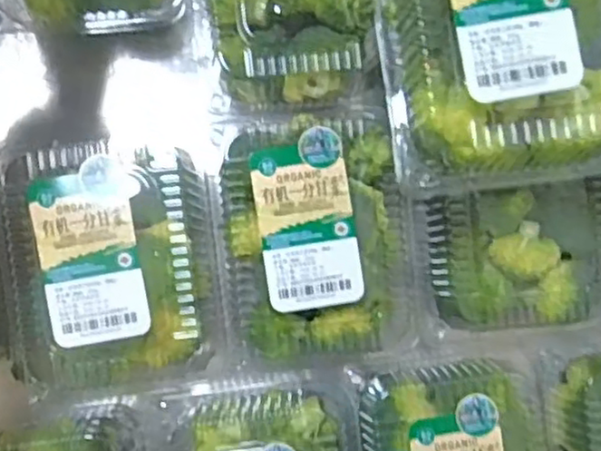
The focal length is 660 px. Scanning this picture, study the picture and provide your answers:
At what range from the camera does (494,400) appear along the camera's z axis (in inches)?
16.94

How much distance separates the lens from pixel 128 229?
412 millimetres

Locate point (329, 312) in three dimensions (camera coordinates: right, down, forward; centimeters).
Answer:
(2.0, 6.1, 44.9)

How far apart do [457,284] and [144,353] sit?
0.725ft

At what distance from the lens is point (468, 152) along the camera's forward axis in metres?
0.364

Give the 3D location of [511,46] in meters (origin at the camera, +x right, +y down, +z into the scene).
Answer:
(0.109, -0.090, 0.349)

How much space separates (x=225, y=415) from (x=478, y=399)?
171 mm

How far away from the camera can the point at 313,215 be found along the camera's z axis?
426mm

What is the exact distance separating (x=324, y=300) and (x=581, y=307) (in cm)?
17.5

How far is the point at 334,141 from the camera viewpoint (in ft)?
1.415

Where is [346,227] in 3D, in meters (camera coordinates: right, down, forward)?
(0.030, 0.003, 0.425)

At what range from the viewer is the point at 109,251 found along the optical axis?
1.345ft

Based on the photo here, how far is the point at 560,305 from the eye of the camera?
1.470ft

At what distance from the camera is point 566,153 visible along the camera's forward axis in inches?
14.72

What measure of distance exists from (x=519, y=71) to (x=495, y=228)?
0.452ft

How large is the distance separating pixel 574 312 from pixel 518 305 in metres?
0.037

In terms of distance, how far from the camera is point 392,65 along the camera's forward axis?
0.399m
